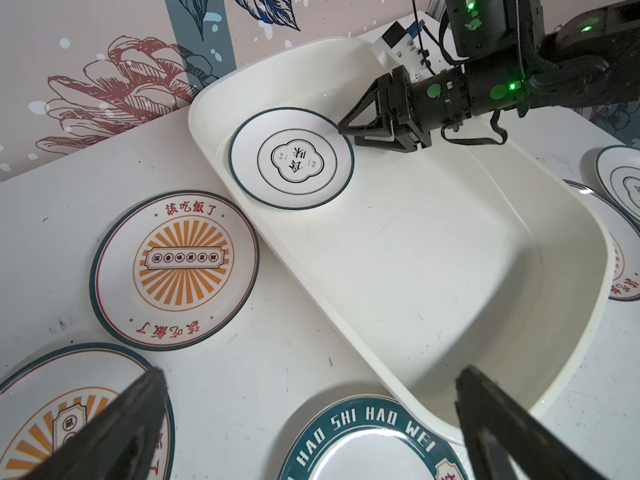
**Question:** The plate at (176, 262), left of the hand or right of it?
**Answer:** In the photo, the plate at (176, 262) is found to the left of the gripper.

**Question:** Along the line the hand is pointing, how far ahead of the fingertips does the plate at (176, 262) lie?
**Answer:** The approach-axis offset between the TCP and the plate at (176, 262) is 22.7 cm.

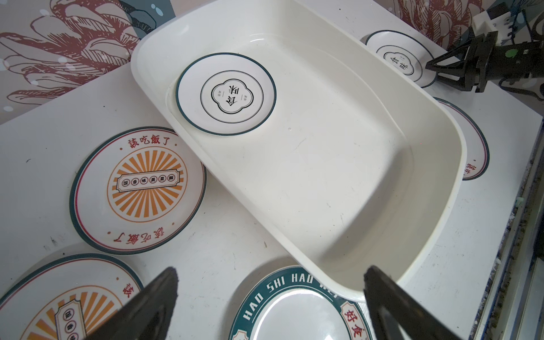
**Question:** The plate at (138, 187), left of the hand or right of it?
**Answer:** In the photo, the plate at (138, 187) is found to the left of the gripper.

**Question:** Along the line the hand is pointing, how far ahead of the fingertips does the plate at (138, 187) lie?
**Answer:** The approach-axis offset between the TCP and the plate at (138, 187) is 18.5 cm.

